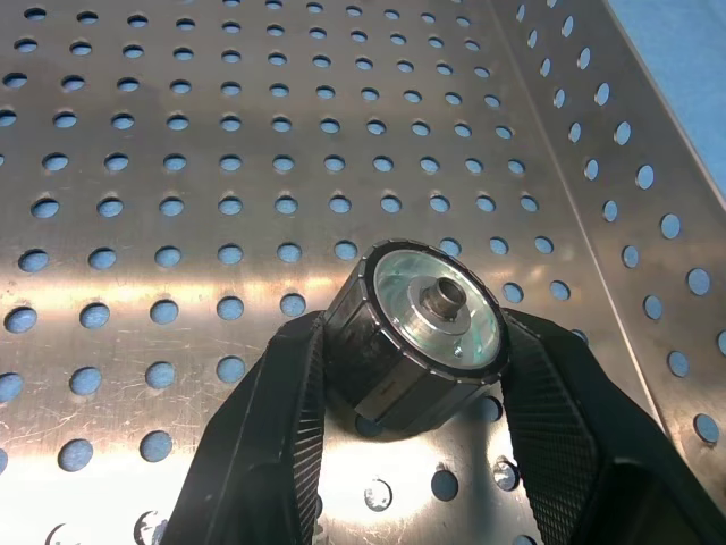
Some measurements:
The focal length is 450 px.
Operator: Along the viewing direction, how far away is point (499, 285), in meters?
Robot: Depth: 0.130 m.
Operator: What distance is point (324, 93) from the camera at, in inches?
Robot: Somewhere near 6.2 in.
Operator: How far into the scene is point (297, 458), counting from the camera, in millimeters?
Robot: Looks like 63 mm.
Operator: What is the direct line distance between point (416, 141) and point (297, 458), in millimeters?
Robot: My estimate is 118 mm.
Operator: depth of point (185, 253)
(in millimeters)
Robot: Point (185, 253) sits about 117 mm away.
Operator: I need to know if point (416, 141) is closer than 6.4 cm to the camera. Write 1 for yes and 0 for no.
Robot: 0
